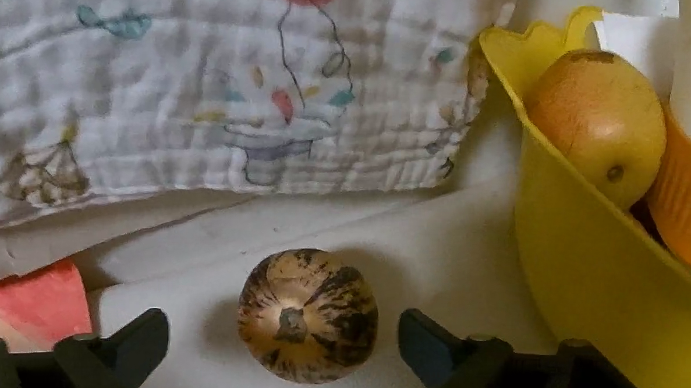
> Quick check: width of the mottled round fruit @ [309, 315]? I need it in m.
I'd put it at 0.049 m.
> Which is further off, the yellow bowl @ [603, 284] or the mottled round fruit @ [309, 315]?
I'd go with the mottled round fruit.
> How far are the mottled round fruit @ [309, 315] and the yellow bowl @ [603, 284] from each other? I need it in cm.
About 9.3 cm, straight-line.
